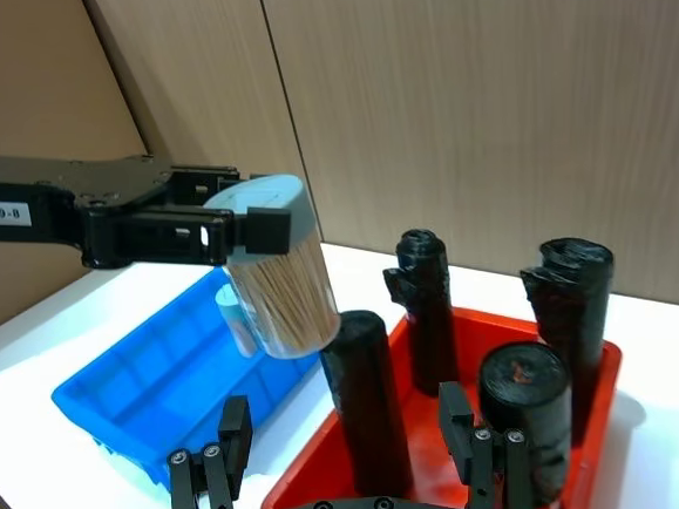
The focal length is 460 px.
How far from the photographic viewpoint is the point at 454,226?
23.26 inches

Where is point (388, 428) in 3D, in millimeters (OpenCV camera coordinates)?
(34, 119, 314)

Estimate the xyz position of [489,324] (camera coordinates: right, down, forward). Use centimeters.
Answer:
(13.1, 6.1, 40.4)

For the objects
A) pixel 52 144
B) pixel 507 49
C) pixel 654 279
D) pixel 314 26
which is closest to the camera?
pixel 507 49

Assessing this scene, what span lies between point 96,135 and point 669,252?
2.837 feet

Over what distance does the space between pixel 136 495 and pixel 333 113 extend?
0.483 m

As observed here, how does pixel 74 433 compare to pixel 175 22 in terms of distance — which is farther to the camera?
pixel 175 22

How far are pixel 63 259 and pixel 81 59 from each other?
34.6 cm

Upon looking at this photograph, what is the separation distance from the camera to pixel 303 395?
47.5cm

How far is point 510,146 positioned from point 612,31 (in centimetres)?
13.5

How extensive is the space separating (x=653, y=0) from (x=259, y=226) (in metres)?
0.380

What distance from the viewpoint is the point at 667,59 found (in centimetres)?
37.8

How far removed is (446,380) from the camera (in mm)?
418

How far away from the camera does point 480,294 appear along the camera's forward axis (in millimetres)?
558

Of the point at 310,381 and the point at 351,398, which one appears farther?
the point at 310,381

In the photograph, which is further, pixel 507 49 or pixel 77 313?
pixel 77 313

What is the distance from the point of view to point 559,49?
419mm

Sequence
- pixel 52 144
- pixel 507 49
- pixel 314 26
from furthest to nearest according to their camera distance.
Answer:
pixel 52 144 > pixel 314 26 > pixel 507 49

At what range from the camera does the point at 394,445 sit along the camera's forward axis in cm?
32.6

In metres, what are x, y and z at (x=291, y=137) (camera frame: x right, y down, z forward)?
(-0.070, -0.171, 0.676)

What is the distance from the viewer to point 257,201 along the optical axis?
20.6 cm

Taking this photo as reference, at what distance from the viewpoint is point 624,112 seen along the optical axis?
41.5cm

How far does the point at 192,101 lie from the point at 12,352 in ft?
1.538
